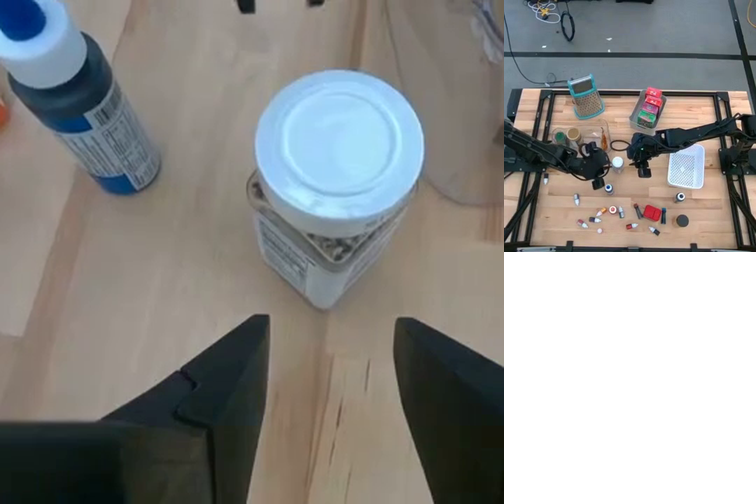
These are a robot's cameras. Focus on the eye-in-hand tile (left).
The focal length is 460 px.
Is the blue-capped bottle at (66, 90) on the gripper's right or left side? left
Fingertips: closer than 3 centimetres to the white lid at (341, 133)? No
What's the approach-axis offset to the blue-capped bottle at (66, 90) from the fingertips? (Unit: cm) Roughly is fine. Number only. 7
